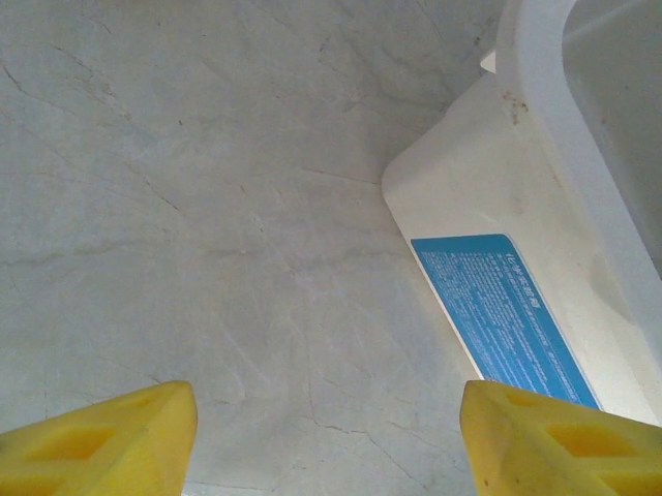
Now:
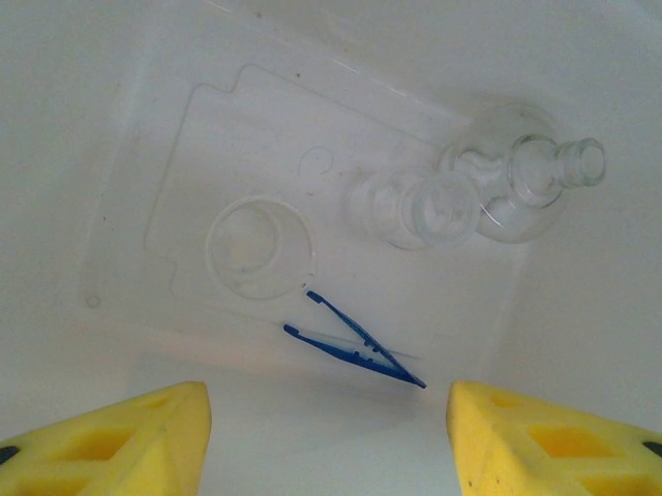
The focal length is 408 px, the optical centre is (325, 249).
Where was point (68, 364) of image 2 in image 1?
[259, 427]
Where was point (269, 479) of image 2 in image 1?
out of view
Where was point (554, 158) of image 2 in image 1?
out of view
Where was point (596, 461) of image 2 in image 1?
on the gripper
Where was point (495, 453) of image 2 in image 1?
on the gripper
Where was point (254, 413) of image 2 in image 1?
out of view
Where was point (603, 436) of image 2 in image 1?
on the gripper
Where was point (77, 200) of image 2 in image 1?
[306, 292]
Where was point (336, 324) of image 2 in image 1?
hidden
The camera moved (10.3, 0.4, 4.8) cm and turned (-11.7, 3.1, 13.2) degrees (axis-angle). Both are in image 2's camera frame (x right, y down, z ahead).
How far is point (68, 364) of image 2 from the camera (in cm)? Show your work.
Match in image 1: (259, 427)
Lens distortion: small
Corrected for the turn = (259, 427) rotated by (11.7, -3.1, -13.2) degrees = (272, 348)
Parallax in x = 272 - 68 = 204 px
Pixels from centre = 272 - 325 = -53 px
Depth = (focal length * move right - pixels from centre * move ahead) / parallax = (408 * 10.3 - (-53) * 4.8) / 204 = (4202.4 - (-254.4)) / 204 = 4456.8 / 204 = 21.8 cm
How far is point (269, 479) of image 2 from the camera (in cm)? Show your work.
Match in image 1: out of view, so can't triangulate
Depth by eye: about 25.6 cm
